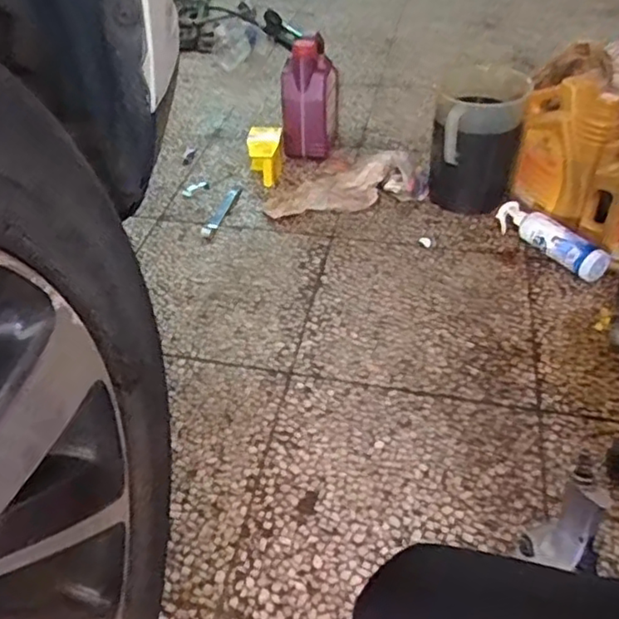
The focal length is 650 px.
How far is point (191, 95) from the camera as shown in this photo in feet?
6.090

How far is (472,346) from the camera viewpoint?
1.103 meters

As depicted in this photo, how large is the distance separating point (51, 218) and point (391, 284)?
91.3 cm

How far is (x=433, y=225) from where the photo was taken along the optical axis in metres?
1.354

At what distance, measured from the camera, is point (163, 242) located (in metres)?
1.320

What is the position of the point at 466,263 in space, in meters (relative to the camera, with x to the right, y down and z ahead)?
(0.301, -0.089, 1.258)

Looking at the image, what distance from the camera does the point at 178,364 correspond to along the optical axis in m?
1.079

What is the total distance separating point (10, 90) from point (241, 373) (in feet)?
2.530

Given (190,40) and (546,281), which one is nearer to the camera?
(546,281)

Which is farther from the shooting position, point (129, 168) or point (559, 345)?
point (559, 345)

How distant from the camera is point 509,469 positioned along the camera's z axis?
36.54 inches

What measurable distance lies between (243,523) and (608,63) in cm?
111.7

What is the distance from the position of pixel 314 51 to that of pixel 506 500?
97.0cm

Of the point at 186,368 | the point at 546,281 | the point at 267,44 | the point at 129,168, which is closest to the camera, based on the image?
the point at 129,168

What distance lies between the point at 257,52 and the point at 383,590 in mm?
1798

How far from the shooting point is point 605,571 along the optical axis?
2.738 feet

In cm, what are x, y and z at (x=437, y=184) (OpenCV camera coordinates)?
(27.6, -27.3, 140.8)

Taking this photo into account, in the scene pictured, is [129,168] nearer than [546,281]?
Yes

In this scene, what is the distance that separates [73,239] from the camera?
373 mm

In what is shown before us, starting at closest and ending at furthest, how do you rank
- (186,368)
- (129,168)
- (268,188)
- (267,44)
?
(129,168) → (186,368) → (268,188) → (267,44)

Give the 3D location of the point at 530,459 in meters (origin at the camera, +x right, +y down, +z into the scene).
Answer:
(0.311, 0.210, 0.940)

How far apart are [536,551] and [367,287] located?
558mm

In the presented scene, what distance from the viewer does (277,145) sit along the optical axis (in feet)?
4.790
